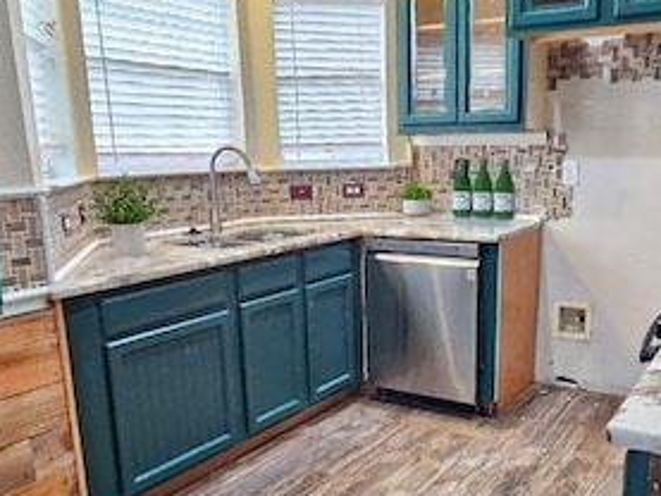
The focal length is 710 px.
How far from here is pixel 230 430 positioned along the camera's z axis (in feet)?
9.65

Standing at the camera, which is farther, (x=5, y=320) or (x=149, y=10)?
(x=149, y=10)

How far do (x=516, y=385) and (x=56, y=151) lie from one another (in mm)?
2405

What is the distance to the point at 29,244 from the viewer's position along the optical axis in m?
2.19

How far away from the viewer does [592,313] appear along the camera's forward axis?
3617 mm

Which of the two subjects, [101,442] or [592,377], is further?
[592,377]

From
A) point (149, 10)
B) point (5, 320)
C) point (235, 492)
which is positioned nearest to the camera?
point (5, 320)

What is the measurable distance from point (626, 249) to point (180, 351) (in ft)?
7.40

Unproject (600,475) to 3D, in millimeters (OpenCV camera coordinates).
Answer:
(1119, 946, 2733)

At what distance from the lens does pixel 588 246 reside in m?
3.60

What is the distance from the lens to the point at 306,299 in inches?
129

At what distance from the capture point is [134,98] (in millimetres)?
3419

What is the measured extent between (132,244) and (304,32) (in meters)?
1.72

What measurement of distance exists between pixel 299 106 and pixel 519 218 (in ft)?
4.44

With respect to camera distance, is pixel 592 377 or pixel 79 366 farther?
pixel 592 377

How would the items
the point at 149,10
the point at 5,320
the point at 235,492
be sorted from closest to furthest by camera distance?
the point at 5,320
the point at 235,492
the point at 149,10

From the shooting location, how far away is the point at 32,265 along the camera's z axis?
7.23ft

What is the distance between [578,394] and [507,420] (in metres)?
0.56

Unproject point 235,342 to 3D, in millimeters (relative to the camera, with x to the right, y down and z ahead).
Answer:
(-381, 403, 2934)

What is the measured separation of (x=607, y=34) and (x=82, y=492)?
3.01 m

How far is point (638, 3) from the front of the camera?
9.86 feet

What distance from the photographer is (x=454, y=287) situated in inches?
130

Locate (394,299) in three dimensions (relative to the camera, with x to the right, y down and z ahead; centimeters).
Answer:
(33, 27, 351)
